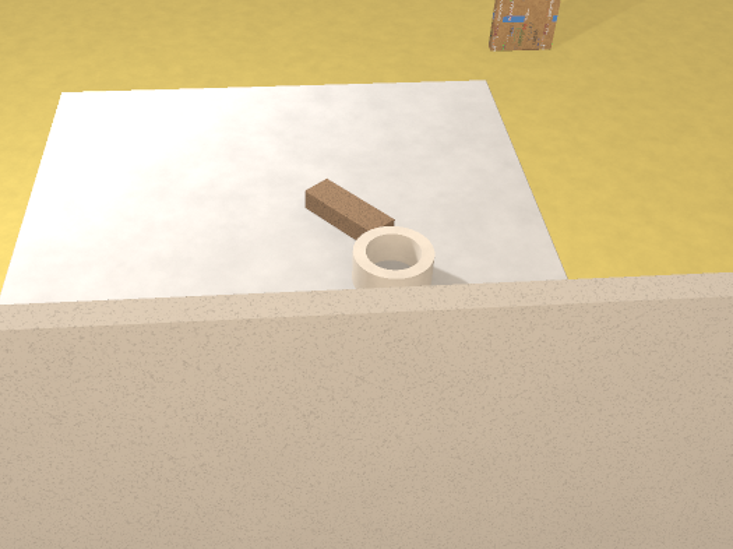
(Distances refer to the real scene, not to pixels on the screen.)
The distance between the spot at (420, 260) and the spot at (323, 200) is 20.2 centimetres.
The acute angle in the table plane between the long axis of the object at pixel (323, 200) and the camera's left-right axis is 44 degrees.
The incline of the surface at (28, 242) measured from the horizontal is 0 degrees.
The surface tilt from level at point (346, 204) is 0 degrees.
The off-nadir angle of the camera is 49 degrees.
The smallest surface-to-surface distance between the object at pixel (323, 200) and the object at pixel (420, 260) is 0.9 centimetres.
